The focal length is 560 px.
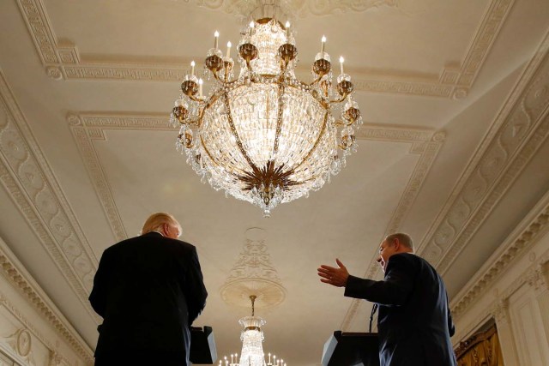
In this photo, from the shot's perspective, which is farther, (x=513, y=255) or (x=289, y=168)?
(x=513, y=255)

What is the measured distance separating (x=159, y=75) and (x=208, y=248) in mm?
3656

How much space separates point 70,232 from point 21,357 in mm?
2237

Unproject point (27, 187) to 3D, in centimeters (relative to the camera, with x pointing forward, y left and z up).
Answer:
(653, 290, -5)

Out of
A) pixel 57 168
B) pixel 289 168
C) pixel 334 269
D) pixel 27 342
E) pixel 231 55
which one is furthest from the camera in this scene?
pixel 27 342

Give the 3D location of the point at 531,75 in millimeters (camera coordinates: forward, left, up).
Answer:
(5090, -2354, 991)

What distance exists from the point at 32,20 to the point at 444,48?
352cm

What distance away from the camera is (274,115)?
13.1 ft

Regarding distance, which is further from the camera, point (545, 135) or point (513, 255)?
point (513, 255)

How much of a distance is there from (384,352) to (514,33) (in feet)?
11.0

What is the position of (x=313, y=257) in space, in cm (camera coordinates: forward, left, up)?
(848, -60, -114)

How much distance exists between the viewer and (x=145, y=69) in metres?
5.14

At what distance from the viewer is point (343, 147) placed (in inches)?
175

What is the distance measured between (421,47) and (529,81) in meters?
1.13

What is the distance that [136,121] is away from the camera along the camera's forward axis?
583cm

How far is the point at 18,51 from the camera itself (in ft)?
16.0

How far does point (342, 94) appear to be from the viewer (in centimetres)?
404

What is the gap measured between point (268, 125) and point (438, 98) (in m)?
2.27

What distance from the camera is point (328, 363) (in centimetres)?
284

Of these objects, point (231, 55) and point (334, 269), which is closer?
point (334, 269)

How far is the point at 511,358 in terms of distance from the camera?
7.30m

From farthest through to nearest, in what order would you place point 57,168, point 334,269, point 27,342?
1. point 27,342
2. point 57,168
3. point 334,269

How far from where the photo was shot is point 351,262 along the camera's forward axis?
8711 millimetres
